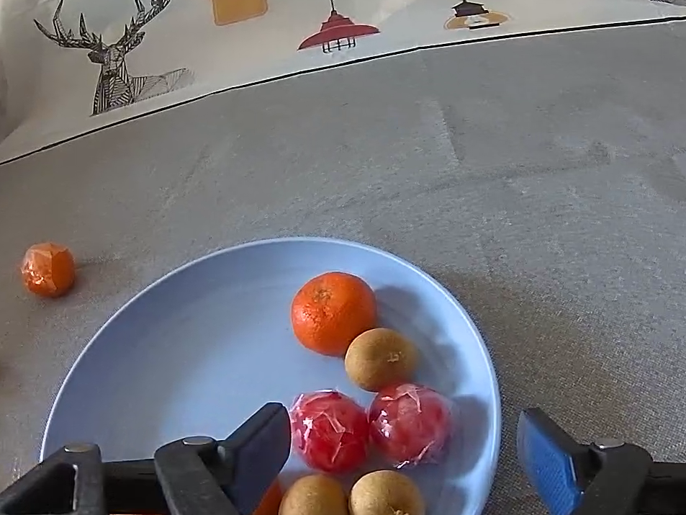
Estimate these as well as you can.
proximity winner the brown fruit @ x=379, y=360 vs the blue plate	The brown fruit.
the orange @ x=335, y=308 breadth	3.8 cm.
